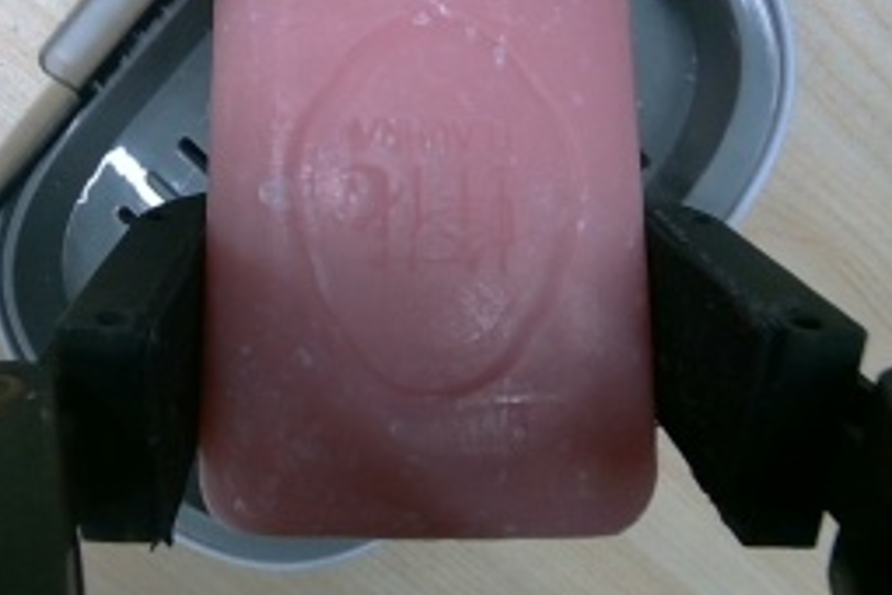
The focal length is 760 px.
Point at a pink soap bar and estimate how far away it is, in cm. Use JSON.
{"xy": [428, 351], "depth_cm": 8.2}
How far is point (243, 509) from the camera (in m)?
0.08
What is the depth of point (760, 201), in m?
0.16
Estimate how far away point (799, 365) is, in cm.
6.8
